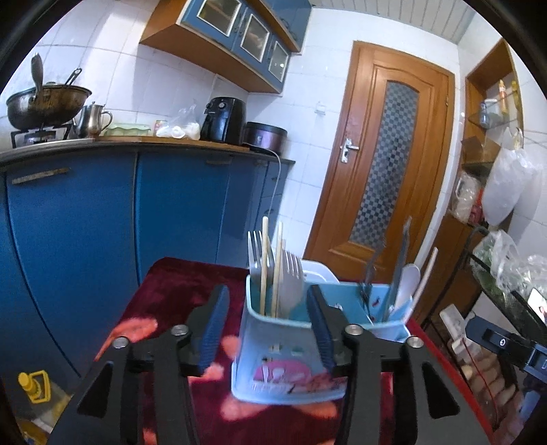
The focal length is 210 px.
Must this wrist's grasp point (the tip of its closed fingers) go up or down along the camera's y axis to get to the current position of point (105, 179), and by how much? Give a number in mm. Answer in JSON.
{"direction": "up", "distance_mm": 171}

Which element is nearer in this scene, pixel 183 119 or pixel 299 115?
pixel 183 119

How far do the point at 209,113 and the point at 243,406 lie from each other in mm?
1194

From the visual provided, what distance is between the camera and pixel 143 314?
0.857 feet

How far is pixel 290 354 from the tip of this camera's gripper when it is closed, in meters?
0.07

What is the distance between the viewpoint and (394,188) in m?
1.28

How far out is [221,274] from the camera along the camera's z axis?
41.5cm

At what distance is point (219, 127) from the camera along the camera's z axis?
0.99 m

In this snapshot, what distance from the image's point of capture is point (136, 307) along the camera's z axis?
268 mm

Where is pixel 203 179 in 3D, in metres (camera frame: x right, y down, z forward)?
(-0.248, -0.208, 0.752)

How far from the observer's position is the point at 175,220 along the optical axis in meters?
0.70

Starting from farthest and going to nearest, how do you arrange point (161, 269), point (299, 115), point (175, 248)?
point (299, 115) > point (175, 248) > point (161, 269)

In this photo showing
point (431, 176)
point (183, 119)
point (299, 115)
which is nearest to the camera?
point (183, 119)

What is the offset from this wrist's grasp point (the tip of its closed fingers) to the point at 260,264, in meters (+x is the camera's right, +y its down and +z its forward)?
(-0.008, -0.008, 0.059)

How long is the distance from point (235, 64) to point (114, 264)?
118.3 centimetres

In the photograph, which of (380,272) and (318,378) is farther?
(380,272)

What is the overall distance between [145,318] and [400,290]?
346mm

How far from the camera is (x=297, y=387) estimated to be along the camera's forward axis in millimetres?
173

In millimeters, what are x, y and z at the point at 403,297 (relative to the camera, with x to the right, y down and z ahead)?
(159, 75, 206)

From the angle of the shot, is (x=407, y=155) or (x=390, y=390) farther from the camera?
(x=407, y=155)

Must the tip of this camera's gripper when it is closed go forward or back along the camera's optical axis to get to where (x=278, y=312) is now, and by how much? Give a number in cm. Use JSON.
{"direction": "forward", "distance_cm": 5.5}

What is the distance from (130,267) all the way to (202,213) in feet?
1.21

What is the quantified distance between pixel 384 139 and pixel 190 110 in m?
1.25

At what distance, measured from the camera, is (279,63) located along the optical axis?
118.2 cm

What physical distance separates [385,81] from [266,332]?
5.606 feet

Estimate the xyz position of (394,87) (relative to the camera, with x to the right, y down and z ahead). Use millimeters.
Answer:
(906, -1059, 1047)

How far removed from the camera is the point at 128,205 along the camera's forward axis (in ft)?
1.61
